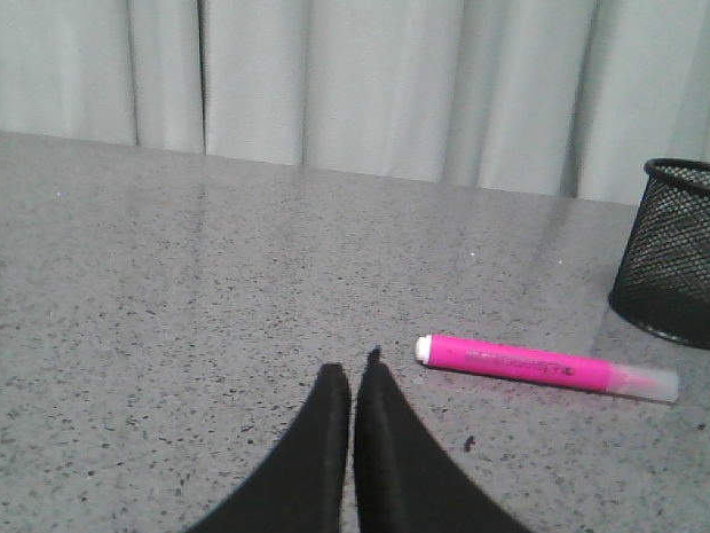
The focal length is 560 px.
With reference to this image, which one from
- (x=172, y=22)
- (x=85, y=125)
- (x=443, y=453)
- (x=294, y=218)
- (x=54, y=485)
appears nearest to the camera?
(x=443, y=453)

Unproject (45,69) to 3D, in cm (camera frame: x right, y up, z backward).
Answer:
(-31.3, 19.9, -56.9)

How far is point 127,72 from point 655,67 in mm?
538

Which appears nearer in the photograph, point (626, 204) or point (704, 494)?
point (704, 494)

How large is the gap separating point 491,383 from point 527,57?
0.406m

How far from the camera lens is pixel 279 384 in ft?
0.874

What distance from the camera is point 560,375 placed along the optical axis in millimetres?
287

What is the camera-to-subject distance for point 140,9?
0.551m

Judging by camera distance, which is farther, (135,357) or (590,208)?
(590,208)

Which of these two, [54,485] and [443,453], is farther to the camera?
[54,485]

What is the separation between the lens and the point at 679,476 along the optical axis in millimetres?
244

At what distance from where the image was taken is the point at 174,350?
0.281 metres

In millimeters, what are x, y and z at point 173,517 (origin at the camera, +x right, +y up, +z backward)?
(-61, -84, -195)

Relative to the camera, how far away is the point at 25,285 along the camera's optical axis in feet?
1.060

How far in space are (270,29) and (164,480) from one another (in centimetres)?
46.8

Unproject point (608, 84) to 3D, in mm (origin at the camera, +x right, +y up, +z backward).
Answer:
(266, 191, -589)

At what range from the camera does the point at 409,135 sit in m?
0.600

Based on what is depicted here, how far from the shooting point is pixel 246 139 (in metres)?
0.604

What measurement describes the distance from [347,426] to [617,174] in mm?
621

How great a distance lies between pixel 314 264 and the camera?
1.283ft

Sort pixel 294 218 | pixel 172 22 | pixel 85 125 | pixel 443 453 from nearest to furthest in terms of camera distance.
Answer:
pixel 443 453 < pixel 294 218 < pixel 172 22 < pixel 85 125

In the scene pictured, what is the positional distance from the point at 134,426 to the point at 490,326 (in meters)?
0.205

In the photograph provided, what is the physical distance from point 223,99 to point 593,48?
393 millimetres
